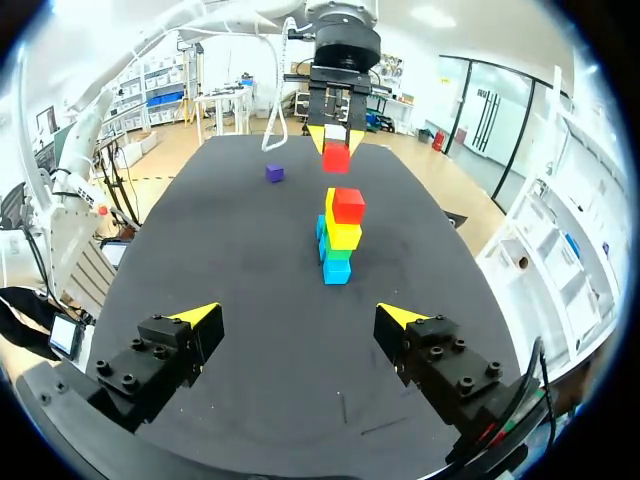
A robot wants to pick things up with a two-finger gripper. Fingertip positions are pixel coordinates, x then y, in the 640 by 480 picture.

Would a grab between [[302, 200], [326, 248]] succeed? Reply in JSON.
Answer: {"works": false, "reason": "misses"}

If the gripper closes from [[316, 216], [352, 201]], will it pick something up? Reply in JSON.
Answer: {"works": true}

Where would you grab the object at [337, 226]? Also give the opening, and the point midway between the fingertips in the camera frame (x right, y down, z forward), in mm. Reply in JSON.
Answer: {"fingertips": [[313, 215], [373, 219]], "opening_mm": 76, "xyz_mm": [45, -18, 252]}

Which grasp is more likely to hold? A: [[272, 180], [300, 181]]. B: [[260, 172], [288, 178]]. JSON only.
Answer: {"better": "B", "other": "finger_hits_object"}

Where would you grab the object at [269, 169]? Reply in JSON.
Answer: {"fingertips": [[261, 175], [287, 175]]}

